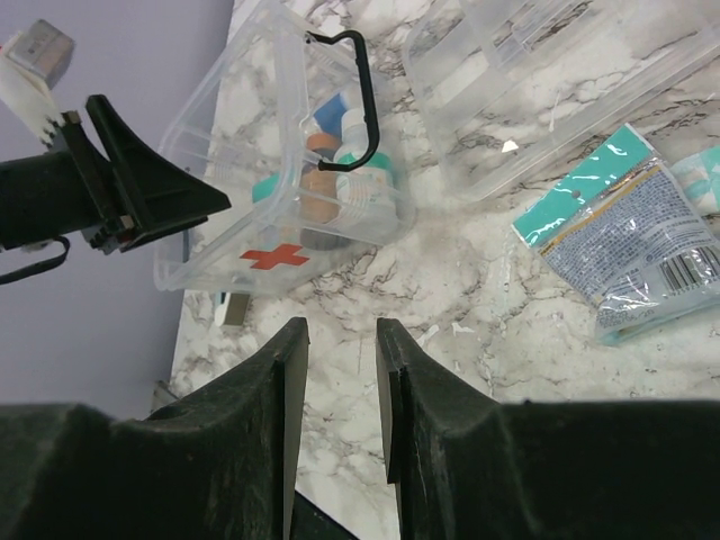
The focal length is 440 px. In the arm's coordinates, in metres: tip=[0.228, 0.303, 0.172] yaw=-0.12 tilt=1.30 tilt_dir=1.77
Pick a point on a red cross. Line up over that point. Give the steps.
Red cross: pixel (284, 255)
Spot straight below the gripper: (552, 353)
Offset right in the picture ~ -0.180 m
Offset up in the picture ~ 0.088 m
Picture right, in the arm's axes = (cos(yaw), sin(yaw)) = (cos(-0.12), sin(-0.12)) = (0.993, -0.120)
Picture up, in the arm's axes = (-sin(yaw), cos(yaw)) = (0.120, 0.993)
Move = offset right * picture right + offset up * picture up = -0.180 * (0.993, -0.120) + 0.088 * (0.120, 0.993) = (-0.168, 0.109) m
Target = tip + move = (0.228, 0.303) + (-0.168, 0.109) = (0.060, 0.412) m
Distance to move = sqrt((-0.168)**2 + 0.109**2) = 0.200 m
Lined up already (within 0.02 m)? 0.200 >= 0.02, so no
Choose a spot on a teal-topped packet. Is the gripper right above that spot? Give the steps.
Teal-topped packet: pixel (615, 227)
Spot straight below the gripper: (552, 353)
Offset right in the picture ~ 0.050 m
Offset up in the picture ~ 0.054 m
Picture right, in the arm's axes = (cos(yaw), sin(yaw)) = (cos(-0.12), sin(-0.12)) = (0.993, -0.120)
Picture up, in the arm's axes = (-sin(yaw), cos(yaw)) = (0.120, 0.993)
Move = offset right * picture right + offset up * picture up = 0.050 * (0.993, -0.120) + 0.054 * (0.120, 0.993) = (0.056, 0.048) m
Target = tip + move = (0.228, 0.303) + (0.056, 0.048) = (0.284, 0.351) m
Distance to move = sqrt(0.056**2 + 0.048**2) = 0.074 m
Lined up (within 0.02 m)? 0.074 >= 0.02, so no
